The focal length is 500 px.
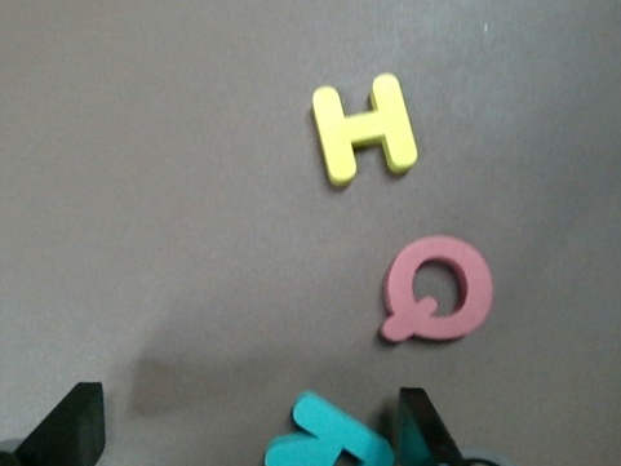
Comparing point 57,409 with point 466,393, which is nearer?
point 57,409

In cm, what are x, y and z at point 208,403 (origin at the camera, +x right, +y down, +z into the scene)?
(-3.2, 5.4, 15.8)

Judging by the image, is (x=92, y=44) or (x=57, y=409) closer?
(x=57, y=409)

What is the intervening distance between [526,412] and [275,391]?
79mm

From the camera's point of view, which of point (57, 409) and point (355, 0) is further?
point (355, 0)

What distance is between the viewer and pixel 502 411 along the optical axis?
0.16m

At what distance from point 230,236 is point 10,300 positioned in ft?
0.25

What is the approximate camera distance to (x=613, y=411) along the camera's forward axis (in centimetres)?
16.1

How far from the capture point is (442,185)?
169 mm

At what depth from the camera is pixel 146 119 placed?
169 mm

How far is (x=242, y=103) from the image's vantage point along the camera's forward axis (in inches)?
6.71

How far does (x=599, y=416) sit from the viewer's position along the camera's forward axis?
6.34 inches

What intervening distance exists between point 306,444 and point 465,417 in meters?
0.05

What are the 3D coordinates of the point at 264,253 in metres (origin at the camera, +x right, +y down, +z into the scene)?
(-0.015, 0.007, 0.164)

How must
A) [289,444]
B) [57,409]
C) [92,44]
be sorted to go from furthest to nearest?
[92,44] > [289,444] > [57,409]

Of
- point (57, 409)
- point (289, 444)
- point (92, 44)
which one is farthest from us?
point (92, 44)

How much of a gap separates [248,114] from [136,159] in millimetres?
41

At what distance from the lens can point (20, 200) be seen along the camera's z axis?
16.4cm

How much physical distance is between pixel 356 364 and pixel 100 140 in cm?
11.4

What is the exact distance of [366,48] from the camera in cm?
17.4

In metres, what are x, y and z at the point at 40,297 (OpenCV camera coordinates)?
(-0.089, 0.021, 0.160)

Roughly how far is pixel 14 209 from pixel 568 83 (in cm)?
19.4

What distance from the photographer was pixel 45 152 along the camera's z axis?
16.6 cm
